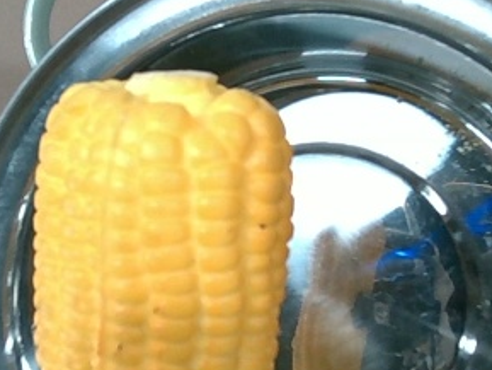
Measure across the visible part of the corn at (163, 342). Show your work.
Actual size ≈ 4.5 cm
Opposite edges: (36, 342), (276, 342)
Apparent size = 276 - 36 = 240 px
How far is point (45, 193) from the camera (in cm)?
11.8
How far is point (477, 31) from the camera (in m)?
0.190
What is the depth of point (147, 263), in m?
0.112
